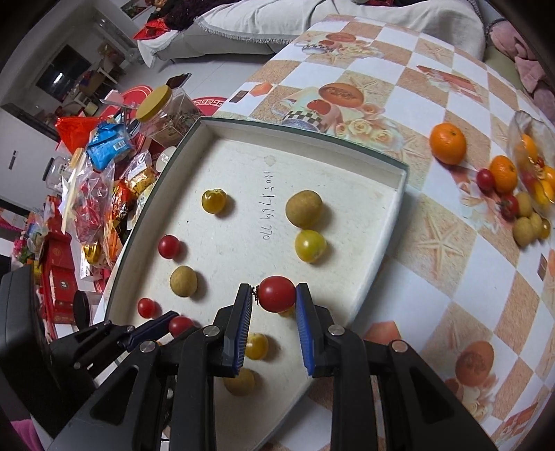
The estimated width of the yellow tomato is two centimetres.
In this image, the depth of the yellow tomato is roughly fourteen centimetres.
A string stretched from the yellow tomato at (x=309, y=245) to the checkered tablecloth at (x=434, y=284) would measure ten centimetres.
